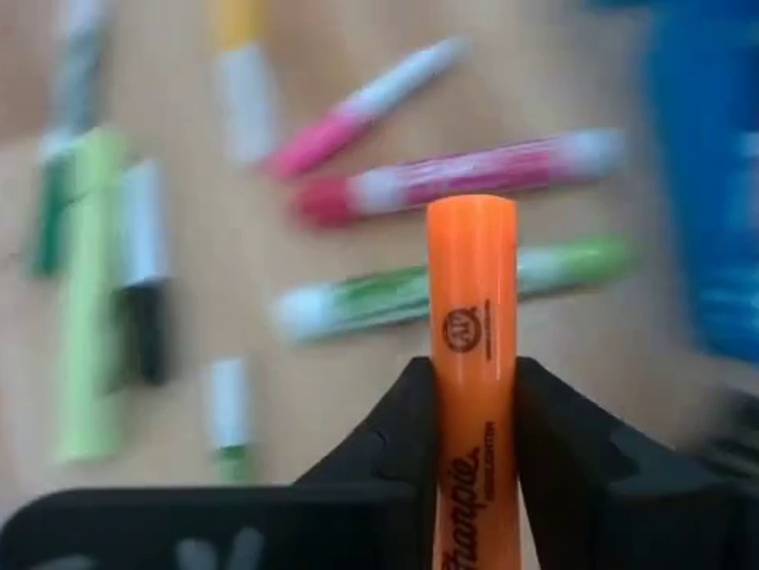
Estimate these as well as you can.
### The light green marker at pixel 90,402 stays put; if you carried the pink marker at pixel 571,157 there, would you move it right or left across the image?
left

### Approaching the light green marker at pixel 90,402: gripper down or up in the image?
down

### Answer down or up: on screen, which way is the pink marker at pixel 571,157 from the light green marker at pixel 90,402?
up

